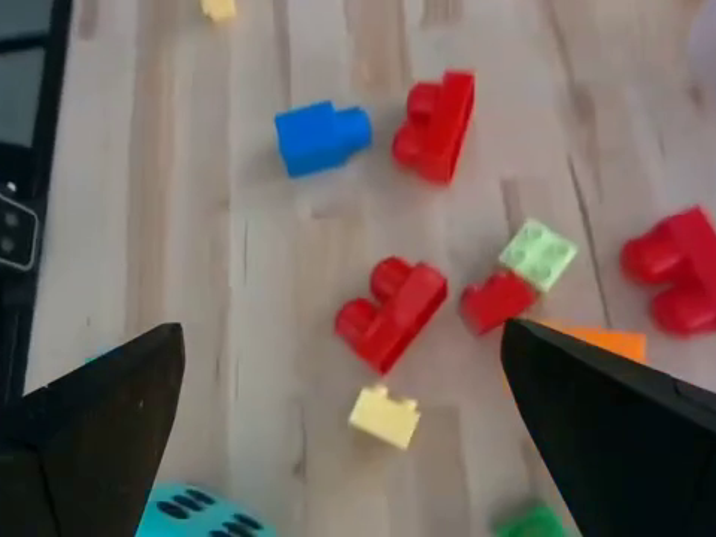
Input: If the image were wrongly displayed as its mirror image, which way would one look from the small yellow block at (384, 416) to find the light-green block at (537, 252), right or left?
Output: left
Input: If this photo were flipped top to bottom, which half would the light-green block at (537, 252) appear in, right or left?
Output: right
